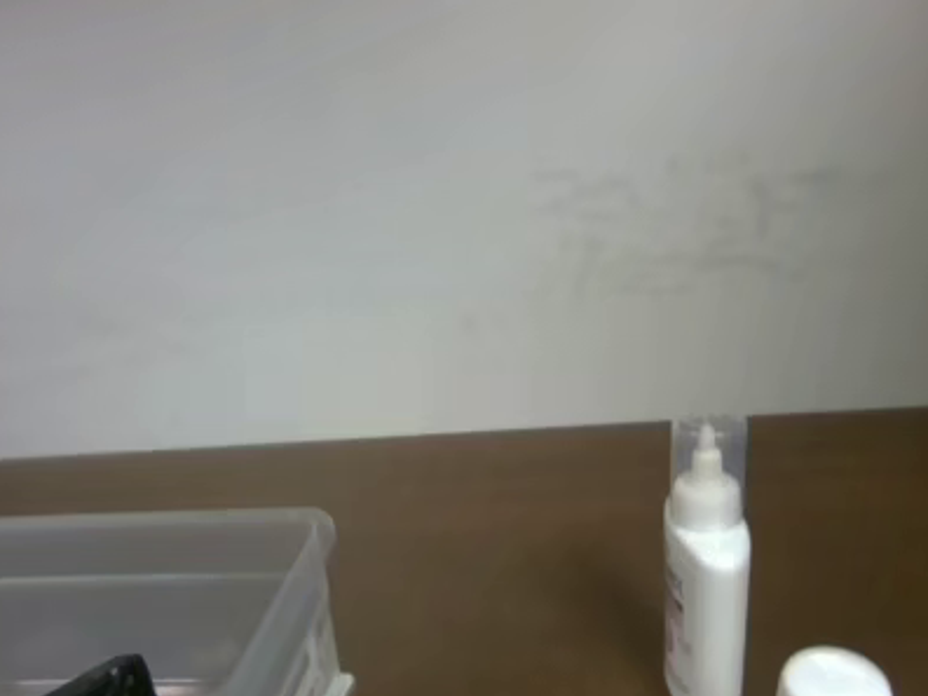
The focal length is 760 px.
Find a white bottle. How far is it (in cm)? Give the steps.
Location: (706, 535)
Edge pixels: (666, 576), (748, 576)
Span in the image = 748 - 666 = 82 px
Actual span ≈ 3.3 cm
Distance = focal length × actual span / span in the image = 760 × 3.3 / 82 = 30.6 cm
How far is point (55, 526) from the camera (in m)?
0.37
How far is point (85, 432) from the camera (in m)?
0.68
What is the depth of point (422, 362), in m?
0.64
